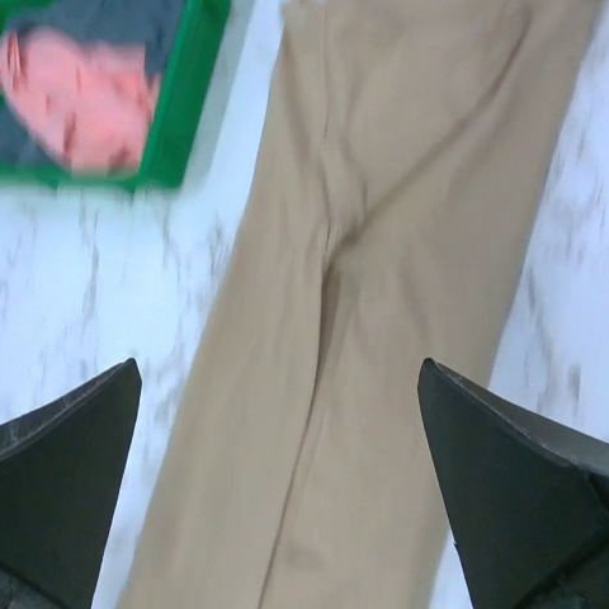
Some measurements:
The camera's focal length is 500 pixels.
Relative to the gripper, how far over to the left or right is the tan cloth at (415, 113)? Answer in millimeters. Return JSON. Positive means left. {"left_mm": -104}
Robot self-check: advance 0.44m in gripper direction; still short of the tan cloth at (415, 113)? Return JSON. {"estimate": false}
